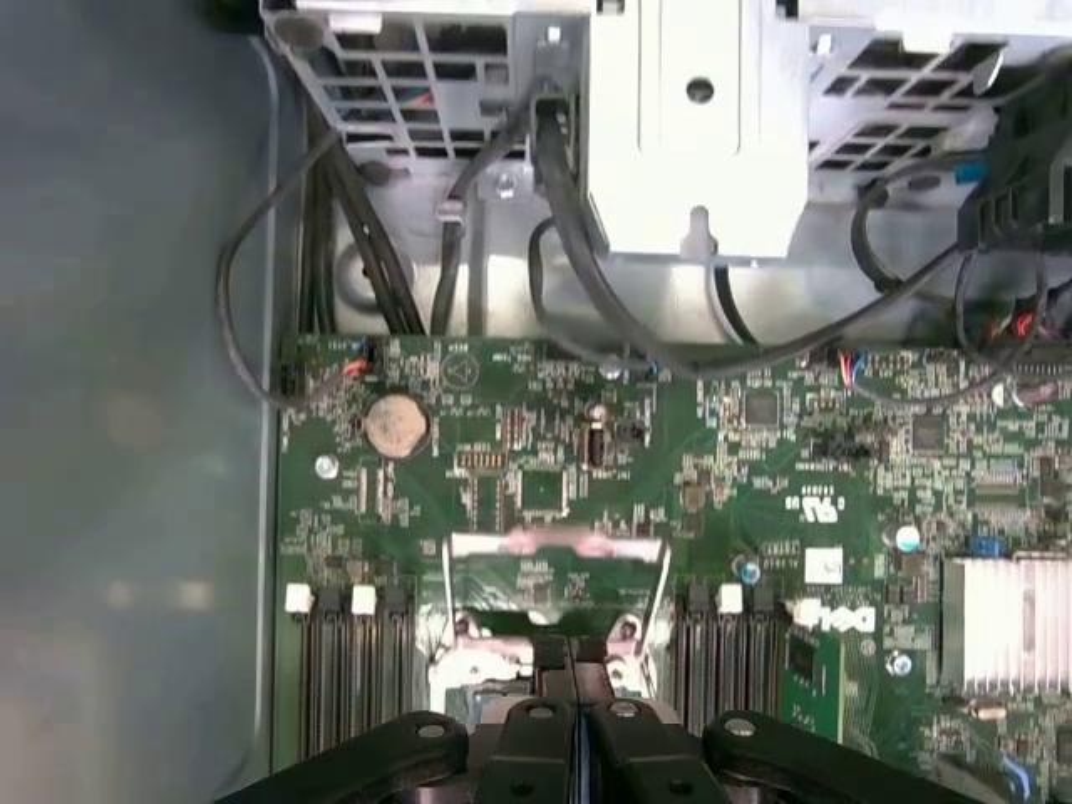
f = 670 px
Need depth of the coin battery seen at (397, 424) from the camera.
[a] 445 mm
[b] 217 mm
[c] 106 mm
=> b
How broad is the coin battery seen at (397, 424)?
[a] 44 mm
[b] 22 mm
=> b
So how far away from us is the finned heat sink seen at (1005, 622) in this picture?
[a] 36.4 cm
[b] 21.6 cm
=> b
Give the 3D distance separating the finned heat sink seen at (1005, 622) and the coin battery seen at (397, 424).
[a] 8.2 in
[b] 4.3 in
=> a
